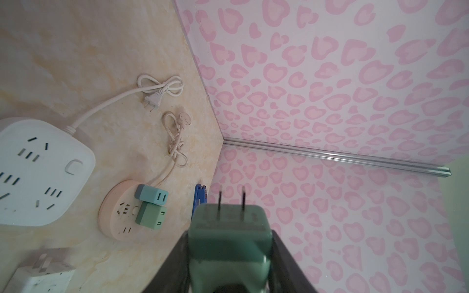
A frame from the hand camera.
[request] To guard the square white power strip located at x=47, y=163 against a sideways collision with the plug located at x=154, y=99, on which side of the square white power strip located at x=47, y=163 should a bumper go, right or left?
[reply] right
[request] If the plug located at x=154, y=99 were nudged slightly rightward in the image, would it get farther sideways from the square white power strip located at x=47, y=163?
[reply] yes
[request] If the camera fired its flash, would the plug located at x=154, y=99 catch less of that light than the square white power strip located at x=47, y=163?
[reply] yes
